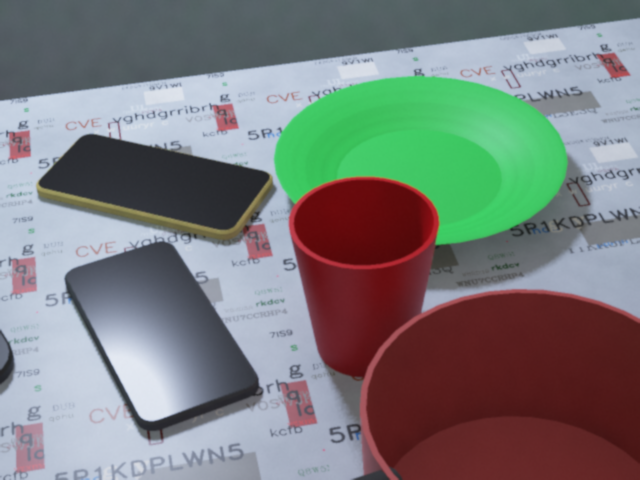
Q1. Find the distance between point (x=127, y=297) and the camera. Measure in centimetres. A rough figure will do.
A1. 84 cm.

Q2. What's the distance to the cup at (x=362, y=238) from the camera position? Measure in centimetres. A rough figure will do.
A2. 81 cm.

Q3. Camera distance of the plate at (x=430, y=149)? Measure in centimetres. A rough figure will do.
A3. 97 cm.

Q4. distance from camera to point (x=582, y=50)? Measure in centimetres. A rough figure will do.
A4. 108 cm.

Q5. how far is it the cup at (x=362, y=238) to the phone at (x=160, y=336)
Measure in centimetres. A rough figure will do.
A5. 14 cm.

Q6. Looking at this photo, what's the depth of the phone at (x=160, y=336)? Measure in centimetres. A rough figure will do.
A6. 82 cm.

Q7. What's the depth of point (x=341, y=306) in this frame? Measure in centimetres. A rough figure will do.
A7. 75 cm.

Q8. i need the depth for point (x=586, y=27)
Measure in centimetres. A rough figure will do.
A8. 111 cm.

